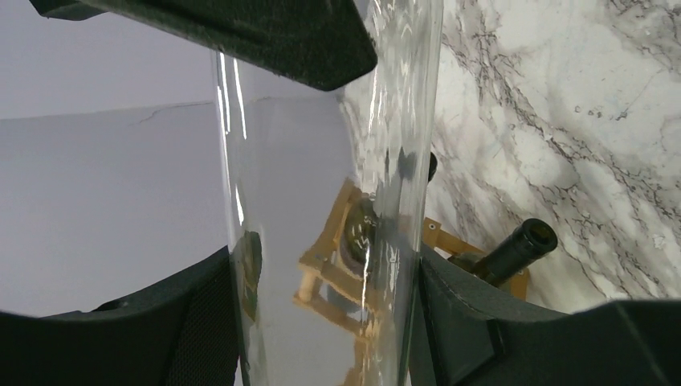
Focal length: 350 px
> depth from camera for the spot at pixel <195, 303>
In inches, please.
approximately 3.3 inches
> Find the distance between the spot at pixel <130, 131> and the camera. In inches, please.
approximately 26.9 inches
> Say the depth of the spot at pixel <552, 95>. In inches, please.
approximately 12.5 inches
